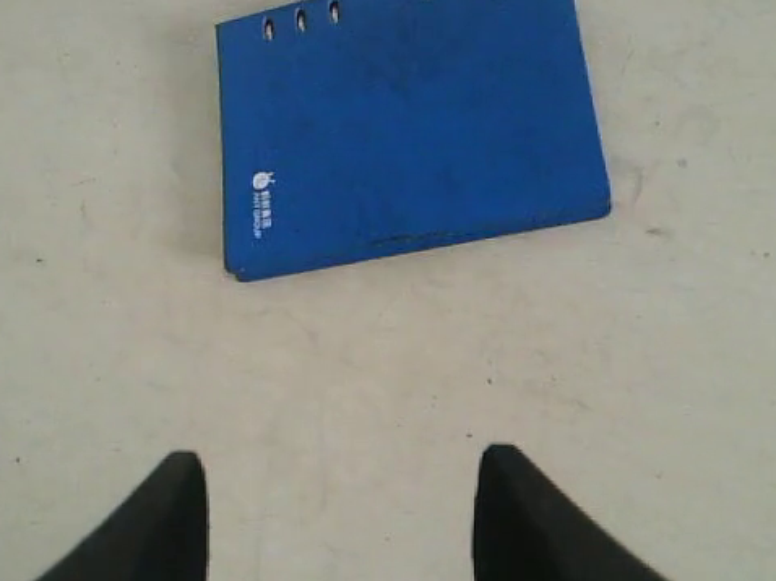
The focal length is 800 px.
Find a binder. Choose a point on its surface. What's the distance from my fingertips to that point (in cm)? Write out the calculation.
Where the fingertips would meet: at (350, 516), depth ~ 12.0 cm
Binder: at (405, 112), depth ~ 40.1 cm
Ahead = object depth - fingertip depth = 40.1 - 12.0 = 28.1 cm
Right of the fingertips ~ 3.1 cm
Down from the fingertips ~ -12.3 cm
Straight-line distance = sqrt(ahead**2 + right**2 + down**2) = sqrt(28.1**2 + 3.1**2 + (-12.3)**2) = 30.8 cm
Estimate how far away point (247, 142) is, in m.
0.43
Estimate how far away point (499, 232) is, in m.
0.38
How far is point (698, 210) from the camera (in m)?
0.36
